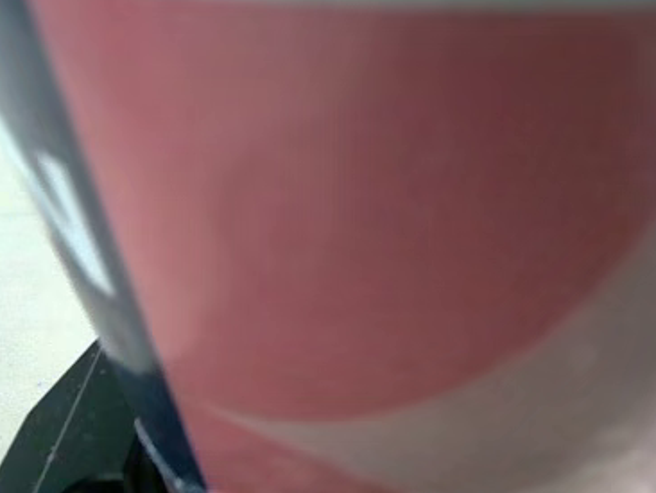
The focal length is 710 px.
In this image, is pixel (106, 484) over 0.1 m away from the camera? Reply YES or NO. NO.
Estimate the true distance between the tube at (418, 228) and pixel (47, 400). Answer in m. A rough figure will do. 0.04 m.
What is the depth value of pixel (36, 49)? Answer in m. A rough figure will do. 0.05 m.
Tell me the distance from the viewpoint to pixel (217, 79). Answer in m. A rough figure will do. 0.04 m.
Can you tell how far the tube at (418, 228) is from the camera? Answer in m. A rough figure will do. 0.04 m.
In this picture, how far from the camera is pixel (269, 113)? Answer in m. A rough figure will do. 0.04 m.
